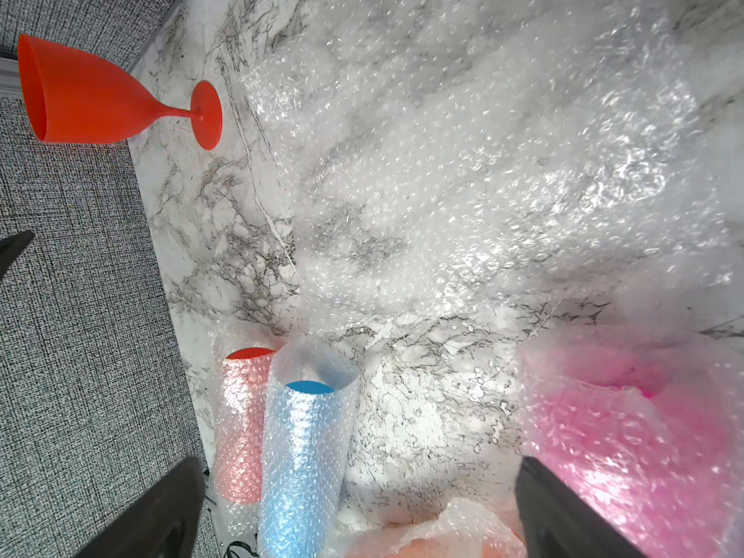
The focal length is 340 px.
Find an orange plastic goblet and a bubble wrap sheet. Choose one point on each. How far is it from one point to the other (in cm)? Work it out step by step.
Orange plastic goblet: at (90, 104), depth ~ 31.8 cm
Bubble wrap sheet: at (481, 123), depth ~ 23.4 cm
Offset across the image ~ 33.8 cm
Depth offset = 31.8 - 23.4 = 8.4 cm
Distance = sqrt(offset across the image**2 + depth offset**2) = sqrt(33.8**2 + 8.4**2) = 34.8 cm
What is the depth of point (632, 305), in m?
0.201
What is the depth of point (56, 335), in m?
0.584
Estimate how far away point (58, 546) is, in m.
0.575
